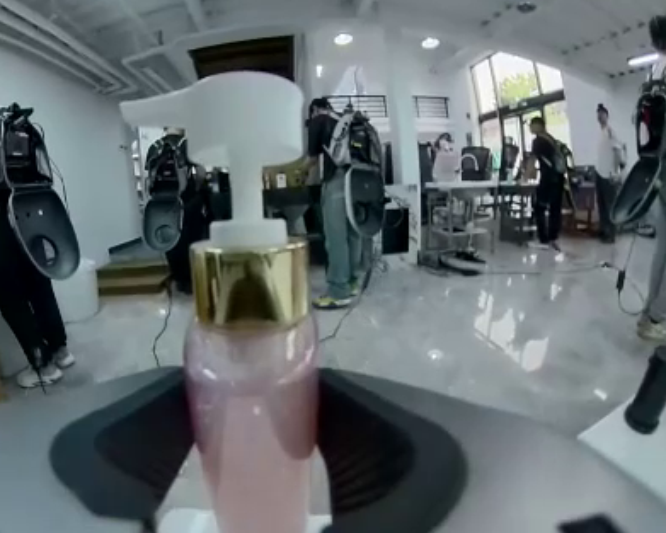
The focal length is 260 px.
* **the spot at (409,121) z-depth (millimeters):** 2599
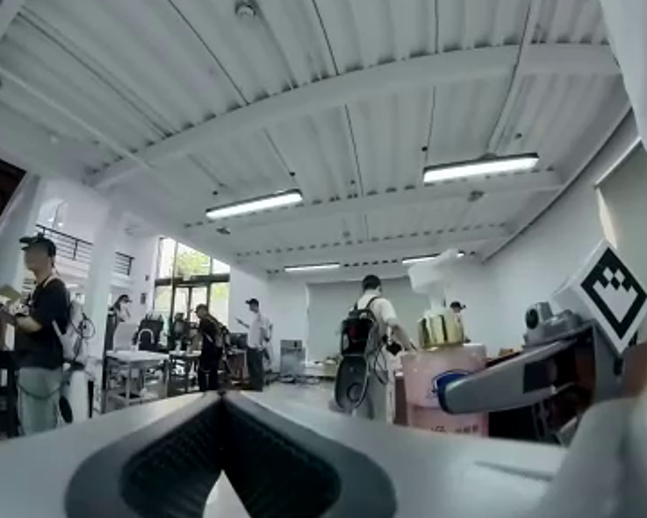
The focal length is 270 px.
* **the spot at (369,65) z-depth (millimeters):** 1802
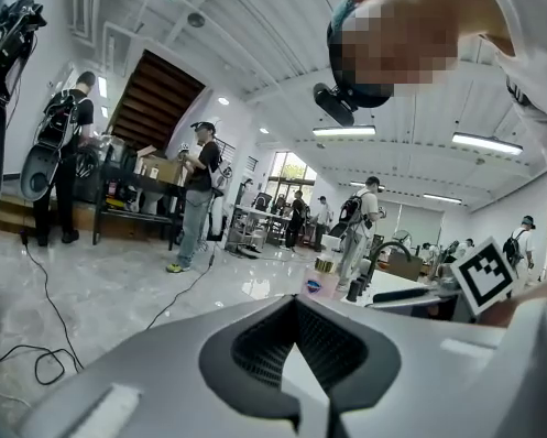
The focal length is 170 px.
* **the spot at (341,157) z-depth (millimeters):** 4135
